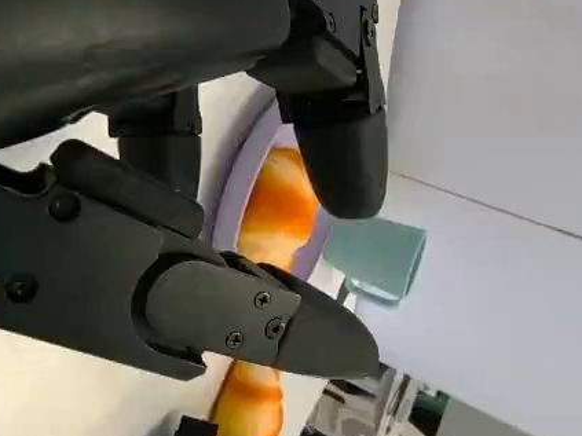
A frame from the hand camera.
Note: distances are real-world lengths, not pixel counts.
Q: From point (x=405, y=68), how far is point (x=473, y=427)? No need to be exact.
A: Approx. 120 cm
Q: distance camera point (x=445, y=83)
No need to be exact.
A: Approx. 63 cm
Q: Less than 100 cm from the camera: is that where point (x=555, y=389) is?
A: Yes
Q: Which is the closer of the two, point (x=405, y=68) or point (x=473, y=427)?
A: Point (x=405, y=68)
Q: How much is the distance from point (x=555, y=389) to point (x=35, y=356)? No need to be exact.
A: Approx. 76 cm
